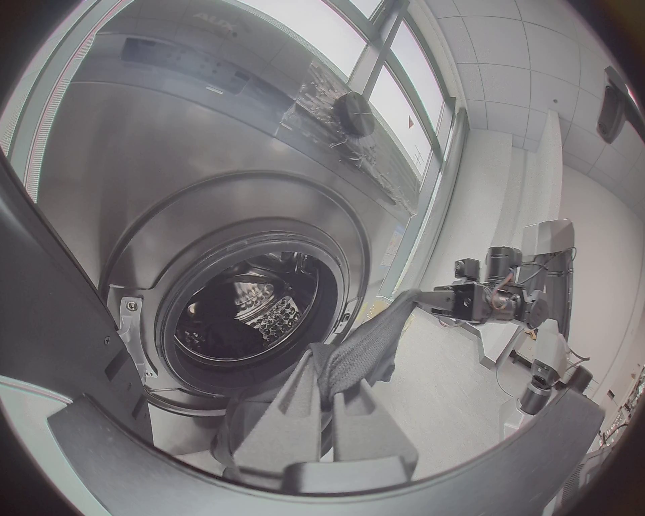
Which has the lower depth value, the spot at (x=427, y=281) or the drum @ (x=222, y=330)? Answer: the drum @ (x=222, y=330)
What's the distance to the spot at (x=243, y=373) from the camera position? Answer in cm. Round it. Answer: roughly 31 cm
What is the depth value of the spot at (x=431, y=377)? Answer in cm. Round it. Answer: roughly 90 cm
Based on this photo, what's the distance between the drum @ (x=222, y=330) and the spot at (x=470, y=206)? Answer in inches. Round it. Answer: roughly 104 in
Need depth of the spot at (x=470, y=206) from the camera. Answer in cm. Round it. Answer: roughly 173 cm
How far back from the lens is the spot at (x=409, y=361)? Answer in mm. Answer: roughly 1023 mm
